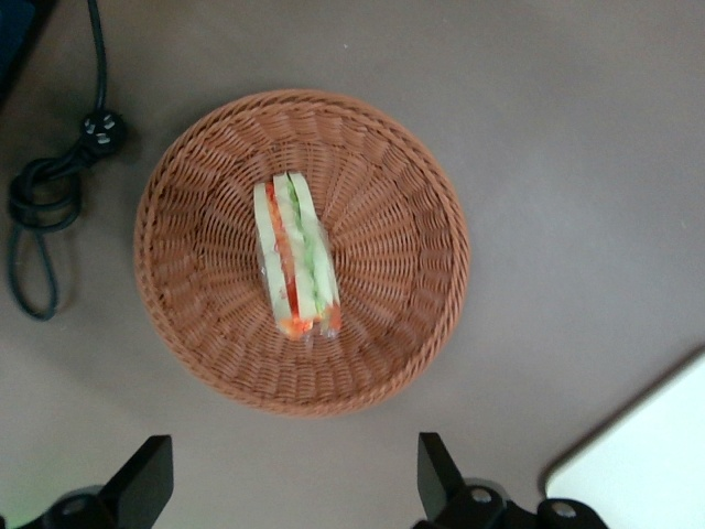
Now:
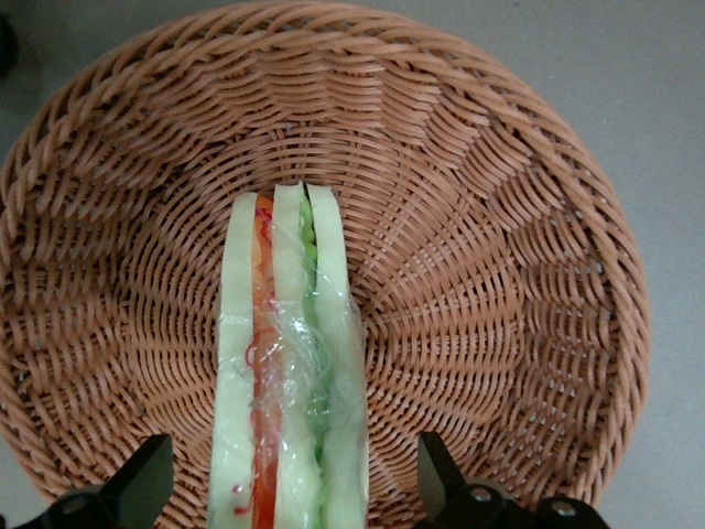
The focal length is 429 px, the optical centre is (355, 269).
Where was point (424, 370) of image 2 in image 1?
[367, 262]
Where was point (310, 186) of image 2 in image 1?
[290, 174]
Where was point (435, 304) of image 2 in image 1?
[366, 225]
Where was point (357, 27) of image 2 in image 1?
[298, 98]
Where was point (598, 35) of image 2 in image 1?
[422, 75]
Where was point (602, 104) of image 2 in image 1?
[432, 108]
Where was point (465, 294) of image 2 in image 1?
[380, 217]
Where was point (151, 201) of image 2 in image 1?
[209, 197]
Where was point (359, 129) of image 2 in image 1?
[310, 142]
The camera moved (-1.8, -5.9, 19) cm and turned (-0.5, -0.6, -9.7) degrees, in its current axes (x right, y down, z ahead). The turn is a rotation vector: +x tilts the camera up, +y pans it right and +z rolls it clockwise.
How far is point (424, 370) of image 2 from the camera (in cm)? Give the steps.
Same point in image 1: (367, 262)
Lens distortion: small
Without the rotation = (367, 262) rotated by (0.5, 0.6, 9.7) degrees = (373, 261)
Parallax in y = 261 − 370 = -109 px
Pixels from centre = 261 − 269 = -8 px
Depth = (focal length × move down − pixels from centre × move ahead) ÷ parallax = (429 × (-5.9) − (-8) × 19) ÷ (-109) = (-2531.1 − (-152)) ÷ (-109) = -2379.1 ÷ (-109) = 21.8 cm
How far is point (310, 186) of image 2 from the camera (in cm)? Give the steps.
Same point in image 1: (290, 174)
Lens distortion: small
Without the rotation = (290, 174) rotated by (0.5, 0.6, 9.7) degrees = (312, 161)
Parallax in y = 161 − 186 = -25 px
Pixels from centre = 161 − 269 = -108 px
Depth = (focal length × move down − pixels from centre × move ahead) ÷ parallax = (429 × (-5.9) − (-108) × 19) ÷ (-25) = (-2531.1 − (-2052)) ÷ (-25) = -479.1 ÷ (-25) = 19.2 cm
